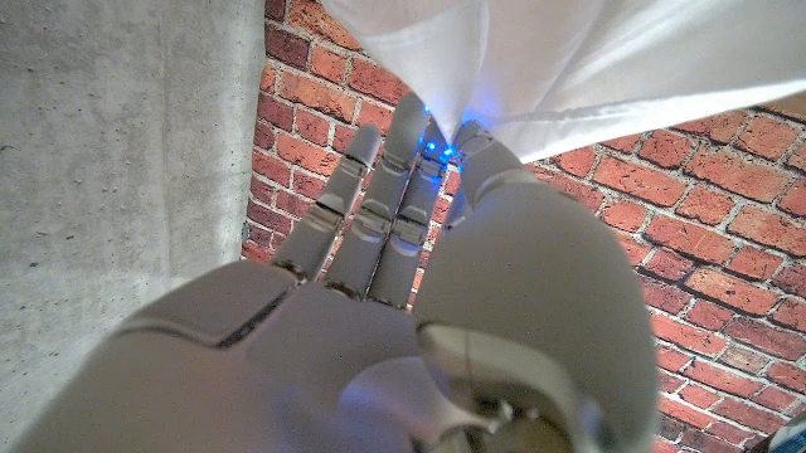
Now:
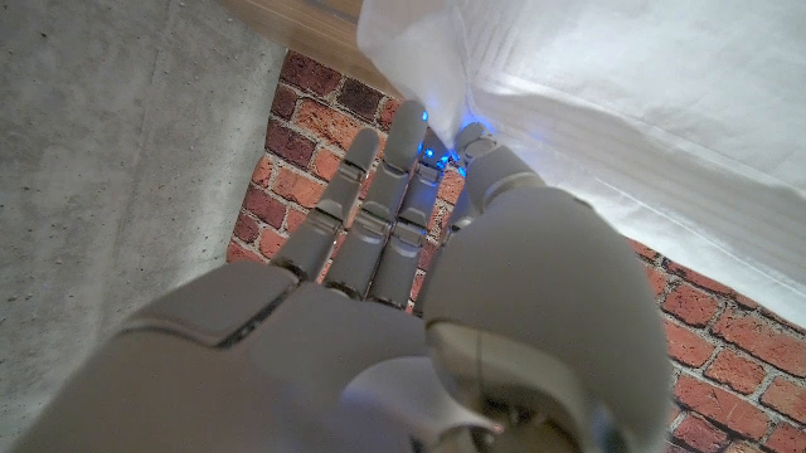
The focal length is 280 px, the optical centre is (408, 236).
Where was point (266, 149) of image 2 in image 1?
[267, 56]
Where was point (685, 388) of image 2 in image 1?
[657, 226]
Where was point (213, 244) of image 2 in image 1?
[239, 159]
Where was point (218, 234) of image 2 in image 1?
[241, 150]
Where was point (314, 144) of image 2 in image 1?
[308, 42]
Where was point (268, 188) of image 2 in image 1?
[275, 93]
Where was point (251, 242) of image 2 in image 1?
[270, 148]
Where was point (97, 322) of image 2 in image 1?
[165, 219]
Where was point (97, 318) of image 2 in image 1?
[164, 216]
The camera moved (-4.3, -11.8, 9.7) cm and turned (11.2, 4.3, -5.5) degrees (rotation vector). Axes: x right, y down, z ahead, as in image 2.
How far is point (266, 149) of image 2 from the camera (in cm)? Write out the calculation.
Match in image 1: (267, 56)
Lens distortion: small, but non-square pixels can throw off triangulation
Depth ≈ 59.6 cm
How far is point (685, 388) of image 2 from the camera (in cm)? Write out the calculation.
Match in image 1: (657, 226)
Lens distortion: small, but non-square pixels can throw off triangulation
Depth ≈ 54.4 cm
